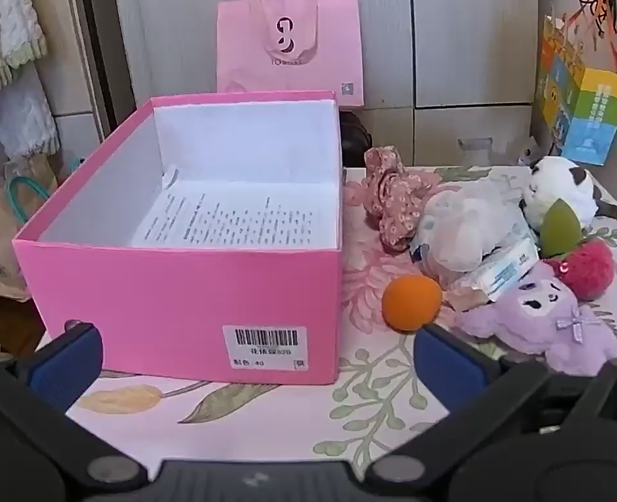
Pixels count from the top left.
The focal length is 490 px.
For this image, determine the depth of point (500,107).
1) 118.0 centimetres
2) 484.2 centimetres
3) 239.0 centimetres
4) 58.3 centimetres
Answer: 1
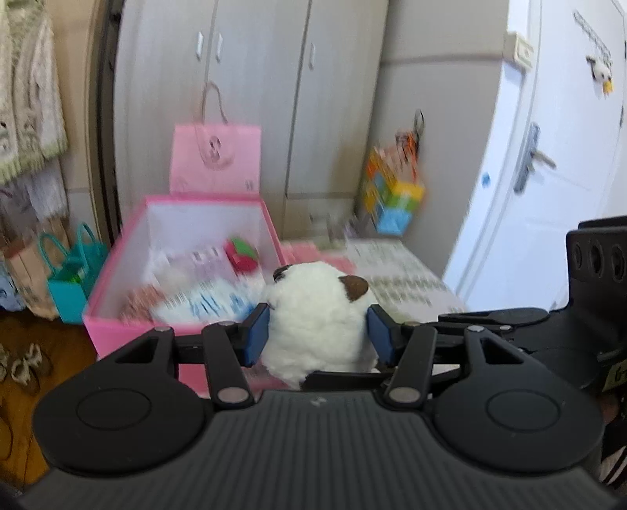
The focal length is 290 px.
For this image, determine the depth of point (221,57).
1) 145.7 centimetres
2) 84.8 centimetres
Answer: 2
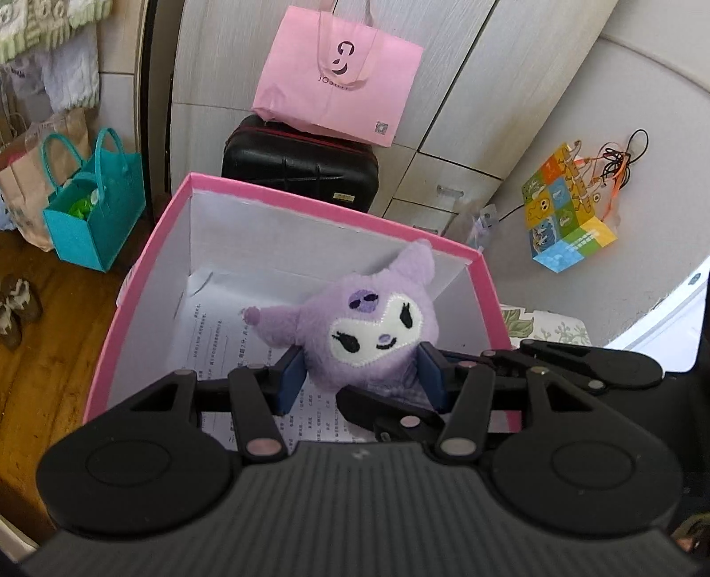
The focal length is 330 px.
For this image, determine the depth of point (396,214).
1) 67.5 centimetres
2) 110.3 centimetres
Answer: 2
